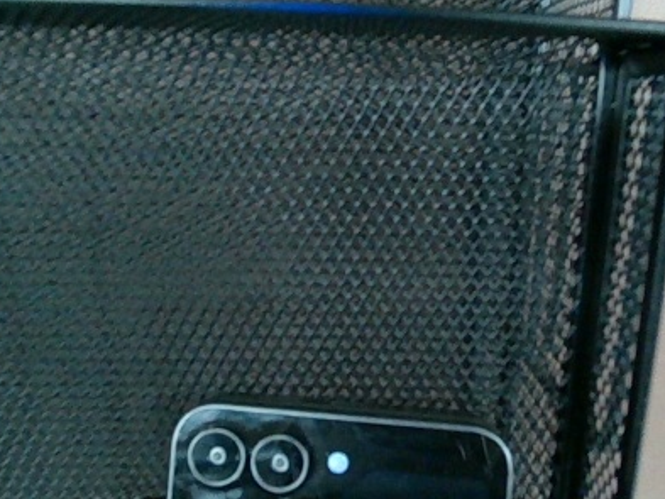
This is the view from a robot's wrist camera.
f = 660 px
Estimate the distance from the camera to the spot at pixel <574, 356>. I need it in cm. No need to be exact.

approximately 15 cm

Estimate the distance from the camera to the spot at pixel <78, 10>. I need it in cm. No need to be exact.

approximately 12 cm

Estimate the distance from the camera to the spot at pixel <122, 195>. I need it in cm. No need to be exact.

approximately 26 cm

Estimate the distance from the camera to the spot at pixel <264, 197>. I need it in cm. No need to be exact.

approximately 26 cm

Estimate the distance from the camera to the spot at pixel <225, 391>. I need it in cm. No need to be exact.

approximately 27 cm

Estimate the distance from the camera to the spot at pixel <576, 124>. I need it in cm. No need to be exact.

approximately 15 cm

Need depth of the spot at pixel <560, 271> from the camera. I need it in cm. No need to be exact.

approximately 18 cm

